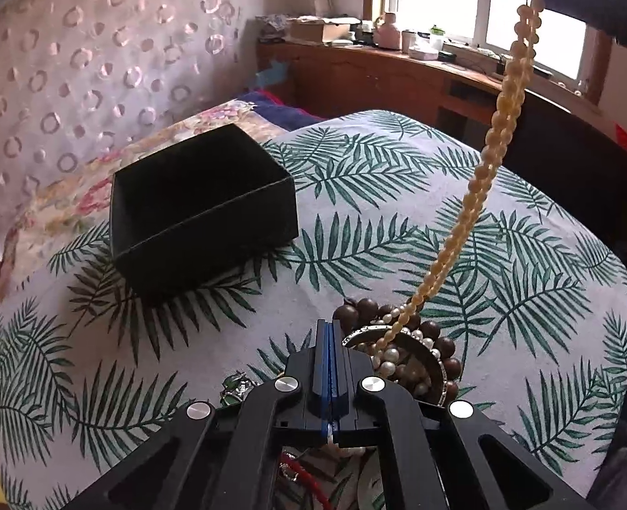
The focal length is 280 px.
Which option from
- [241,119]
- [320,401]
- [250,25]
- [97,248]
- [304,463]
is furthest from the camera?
[250,25]

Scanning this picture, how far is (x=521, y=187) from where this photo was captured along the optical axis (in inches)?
10.57

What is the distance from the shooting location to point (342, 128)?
0.35 metres

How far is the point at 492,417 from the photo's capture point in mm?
119

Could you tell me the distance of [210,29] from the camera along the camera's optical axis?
1381 millimetres

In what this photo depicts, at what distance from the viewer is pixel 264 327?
0.553ft

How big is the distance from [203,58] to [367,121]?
1843mm

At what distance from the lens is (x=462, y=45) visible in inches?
42.39

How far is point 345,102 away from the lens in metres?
1.47

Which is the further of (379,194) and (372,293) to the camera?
(379,194)

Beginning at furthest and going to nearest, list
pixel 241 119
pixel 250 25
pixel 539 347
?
1. pixel 250 25
2. pixel 241 119
3. pixel 539 347

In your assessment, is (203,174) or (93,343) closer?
(93,343)

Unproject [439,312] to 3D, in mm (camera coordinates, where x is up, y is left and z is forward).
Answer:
(-38, -83, 170)

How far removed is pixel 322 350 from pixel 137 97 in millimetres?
2063

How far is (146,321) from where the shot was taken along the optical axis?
6.75 inches

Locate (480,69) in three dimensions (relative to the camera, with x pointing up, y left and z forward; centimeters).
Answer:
(98.1, -85.3, 103.8)

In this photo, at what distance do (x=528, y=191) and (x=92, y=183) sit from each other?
133.9 cm

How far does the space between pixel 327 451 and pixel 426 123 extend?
4.564ft

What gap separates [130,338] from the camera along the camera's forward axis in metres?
0.16

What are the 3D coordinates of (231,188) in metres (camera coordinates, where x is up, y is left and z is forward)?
(0.064, 0.080, 0.260)

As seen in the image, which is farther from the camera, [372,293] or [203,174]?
[203,174]

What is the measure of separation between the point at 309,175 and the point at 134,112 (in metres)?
1.90

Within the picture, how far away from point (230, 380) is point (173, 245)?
85 mm
